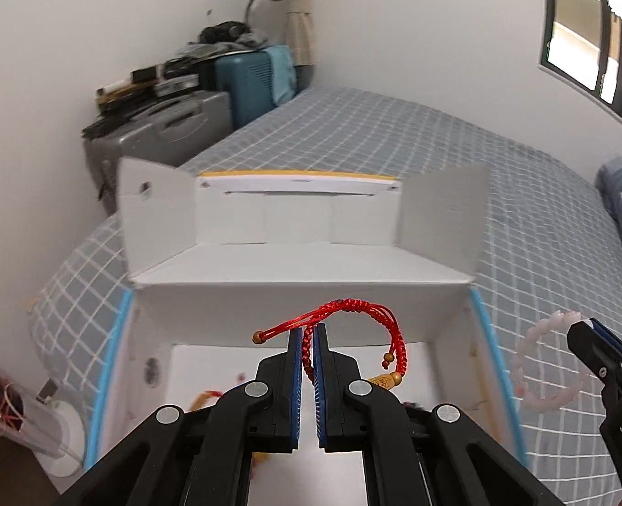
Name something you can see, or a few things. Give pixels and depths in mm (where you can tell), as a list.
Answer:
- open white box (298, 297): 253 mm
- grey suitcase (161, 132): 623 mm
- red braided bracelet (353, 316)
- bed (399, 150): 792 mm

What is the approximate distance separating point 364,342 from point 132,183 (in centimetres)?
31.0

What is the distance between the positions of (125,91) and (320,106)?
68.9 cm

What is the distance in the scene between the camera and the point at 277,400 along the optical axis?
0.07 m

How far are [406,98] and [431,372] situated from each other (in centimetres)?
112.5

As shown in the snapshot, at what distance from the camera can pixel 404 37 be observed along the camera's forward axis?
86.1cm

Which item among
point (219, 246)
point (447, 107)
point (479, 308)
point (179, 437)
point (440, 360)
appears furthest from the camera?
point (447, 107)

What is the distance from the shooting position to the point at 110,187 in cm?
62.9

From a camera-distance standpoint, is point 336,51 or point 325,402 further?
point 336,51

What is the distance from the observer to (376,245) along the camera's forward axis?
1.549 feet

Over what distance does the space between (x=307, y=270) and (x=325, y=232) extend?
204 millimetres

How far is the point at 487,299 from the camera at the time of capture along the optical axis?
0.39 metres

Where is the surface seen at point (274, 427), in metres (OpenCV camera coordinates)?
(-0.009, 0.045, 0.063)

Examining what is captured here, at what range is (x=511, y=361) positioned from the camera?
309 mm

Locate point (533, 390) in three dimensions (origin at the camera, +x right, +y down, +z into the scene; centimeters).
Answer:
(31.7, 18.8, 27.1)

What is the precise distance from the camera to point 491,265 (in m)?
0.46

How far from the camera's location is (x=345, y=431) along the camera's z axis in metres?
0.06

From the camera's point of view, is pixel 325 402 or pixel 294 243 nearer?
pixel 325 402
